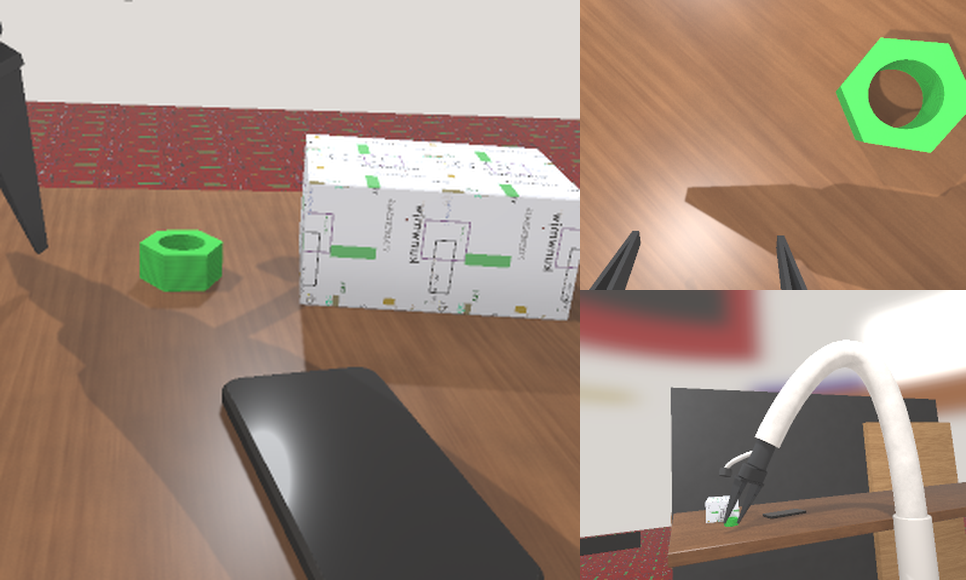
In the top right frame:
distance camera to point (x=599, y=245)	15.5 cm
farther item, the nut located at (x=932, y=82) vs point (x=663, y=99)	Point (x=663, y=99)
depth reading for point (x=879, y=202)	14.1 cm
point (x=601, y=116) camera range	15.1 cm
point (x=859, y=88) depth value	11.9 cm
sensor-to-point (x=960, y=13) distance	13.3 cm
